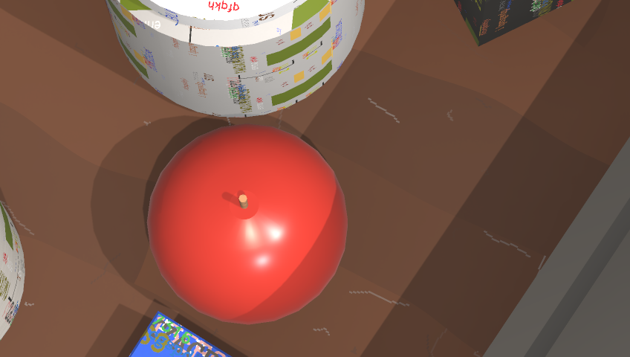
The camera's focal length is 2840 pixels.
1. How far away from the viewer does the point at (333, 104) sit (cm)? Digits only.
97.5
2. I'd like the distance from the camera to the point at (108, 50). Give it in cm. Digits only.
98.1
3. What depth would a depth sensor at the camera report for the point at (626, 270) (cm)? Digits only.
95.9
